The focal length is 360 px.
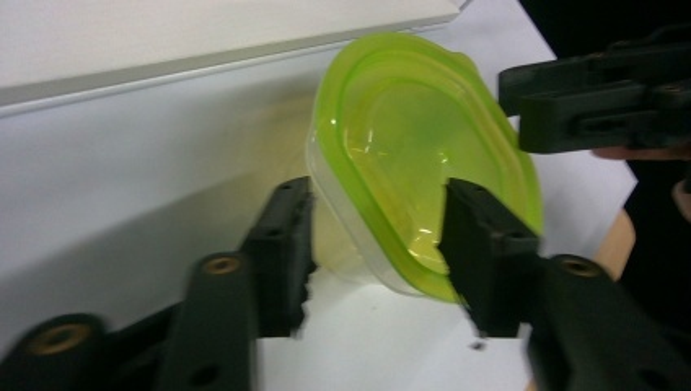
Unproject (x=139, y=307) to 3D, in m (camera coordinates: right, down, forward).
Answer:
(-0.068, 0.037, 0.116)

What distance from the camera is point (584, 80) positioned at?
0.172m

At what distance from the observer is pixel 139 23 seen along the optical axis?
0.137 m

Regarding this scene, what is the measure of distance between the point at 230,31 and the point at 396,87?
8.2 cm

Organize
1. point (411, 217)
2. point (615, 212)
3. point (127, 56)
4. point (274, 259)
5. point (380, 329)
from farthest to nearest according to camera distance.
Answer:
point (615, 212), point (380, 329), point (127, 56), point (411, 217), point (274, 259)

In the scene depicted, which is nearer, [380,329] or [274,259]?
[274,259]

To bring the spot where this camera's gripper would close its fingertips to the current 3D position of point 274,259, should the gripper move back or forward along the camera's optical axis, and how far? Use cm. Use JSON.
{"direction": "back", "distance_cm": 4.0}

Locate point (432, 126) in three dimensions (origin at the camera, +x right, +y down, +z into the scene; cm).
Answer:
(3.4, -2.8, 14.0)

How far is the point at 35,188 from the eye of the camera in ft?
0.368

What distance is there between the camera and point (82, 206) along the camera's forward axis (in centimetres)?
11.7

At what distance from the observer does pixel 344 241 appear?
16.7 cm

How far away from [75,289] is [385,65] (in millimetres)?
128

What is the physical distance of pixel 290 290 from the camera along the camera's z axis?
7.7 centimetres

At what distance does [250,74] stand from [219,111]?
2.9 centimetres

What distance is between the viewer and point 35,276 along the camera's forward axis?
105 millimetres

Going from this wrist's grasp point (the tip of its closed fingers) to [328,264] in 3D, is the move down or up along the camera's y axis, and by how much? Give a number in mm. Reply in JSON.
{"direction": "down", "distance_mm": 23}

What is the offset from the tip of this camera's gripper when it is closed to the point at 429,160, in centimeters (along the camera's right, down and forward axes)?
(1.9, -2.0, 0.9)

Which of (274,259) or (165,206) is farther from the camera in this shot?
(165,206)

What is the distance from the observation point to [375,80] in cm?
12.9

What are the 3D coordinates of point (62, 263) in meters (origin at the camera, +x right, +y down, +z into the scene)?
(-0.088, 0.021, 0.109)

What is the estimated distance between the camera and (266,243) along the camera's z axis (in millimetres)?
73

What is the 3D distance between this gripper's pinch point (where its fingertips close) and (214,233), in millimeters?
65

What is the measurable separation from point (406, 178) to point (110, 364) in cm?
8.2

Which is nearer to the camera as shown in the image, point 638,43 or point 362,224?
point 362,224

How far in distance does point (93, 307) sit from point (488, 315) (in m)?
0.115

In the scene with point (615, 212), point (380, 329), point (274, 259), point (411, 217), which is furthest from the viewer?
point (615, 212)
